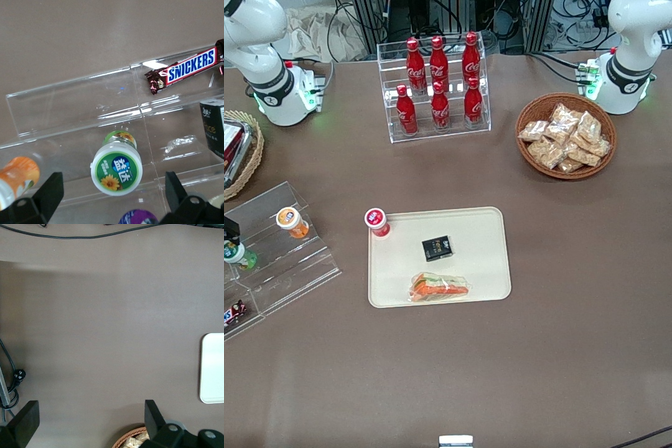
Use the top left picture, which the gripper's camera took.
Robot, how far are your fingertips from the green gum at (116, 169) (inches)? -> 1.3 in
